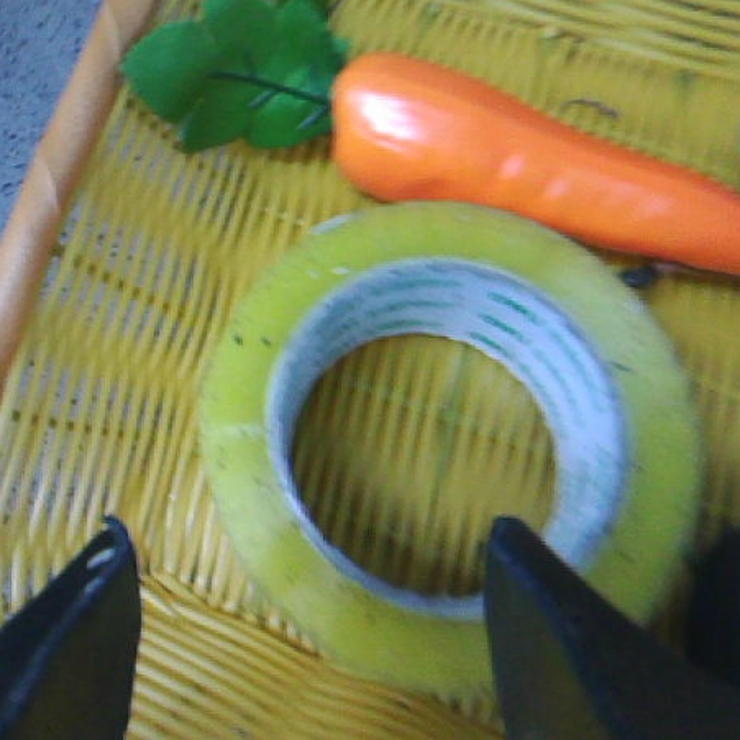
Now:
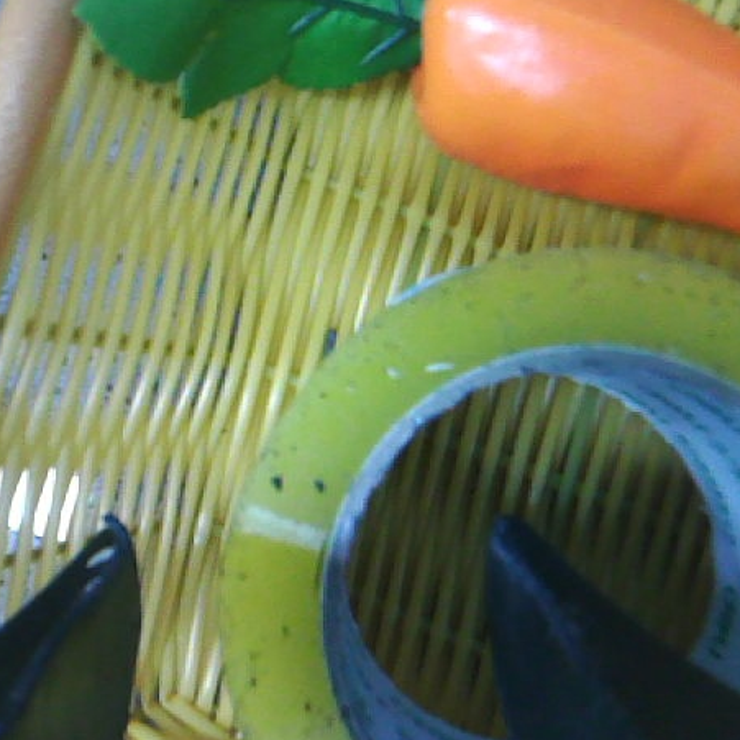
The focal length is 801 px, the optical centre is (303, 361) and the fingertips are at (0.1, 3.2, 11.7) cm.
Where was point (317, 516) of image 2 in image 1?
[264, 362]
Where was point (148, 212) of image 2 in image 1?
[156, 210]
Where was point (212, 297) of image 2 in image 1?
[197, 281]
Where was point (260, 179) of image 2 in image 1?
[232, 207]
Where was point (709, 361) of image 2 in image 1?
[510, 267]
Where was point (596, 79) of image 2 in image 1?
[442, 123]
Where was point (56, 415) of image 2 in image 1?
[91, 327]
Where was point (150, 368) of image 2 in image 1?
[153, 317]
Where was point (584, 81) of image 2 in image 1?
[435, 124]
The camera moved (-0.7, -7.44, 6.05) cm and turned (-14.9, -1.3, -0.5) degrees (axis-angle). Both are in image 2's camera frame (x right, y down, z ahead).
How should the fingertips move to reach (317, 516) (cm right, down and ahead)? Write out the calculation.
Match in image 1: (264, 362)
Lens distortion: small
Corrected for the turn = (264, 362) rotated by (14.9, 1.3, 0.5) degrees = (282, 149)
Shift in y = 149 - 516 = -367 px
Pixels from centre = 149 - 361 = -212 px
Depth = (focal length × move down - pixels from centre × move ahead) / shift = (801 × (-7.44) - (-212) × 6.05) / (-367) = (-5959.44 - (-1282.6)) / (-367) = -4676.84 / (-367) = 12.7 cm
Right of the camera = (x - centre x) × depth / focal length = (317 - 303) × 12.7 / 801 = 0.2 cm
Down from the camera = (y - centre y) × depth / focal length = (516 - 361) × 12.7 / 801 = 2.5 cm
Offset = (right, down, depth) - fingertips = (0.2, 2.5, 12.7) - (0.1, 3.2, 11.7) = (0.1, -0.7, 1.0) cm
Between the fingers? maybe
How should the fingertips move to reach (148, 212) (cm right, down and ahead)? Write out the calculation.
Match in image 1: (156, 210)
Lens distortion: small
Corrected for the turn = (156, 210) rotated by (14.9, 1.3, 0.5) degrees = (165, -23)
Shift in y = -23 - 212 = -235 px
Pixels from centre = -23 - 361 = -384 px
Depth = (focal length × move down - pixels from centre × move ahead) / shift = (801 × (-7.44) - (-384) × 6.05) / (-235) = (-5959.44 - (-2323.2)) / (-235) = -3636.24 / (-235) = 15.5 cm
Right of the camera = (x - centre x) × depth / focal length = (148 - 303) × 15.5 / 801 = -3.0 cm
Down from the camera = (y - centre y) × depth / focal length = (212 - 361) × 15.5 / 801 = -2.9 cm
Offset = (right, down, depth) - fingertips = (-3.0, -2.9, 15.5) - (0.1, 3.2, 11.7) = (-3.1, -6.1, 3.8) cm
Between the fingers? no
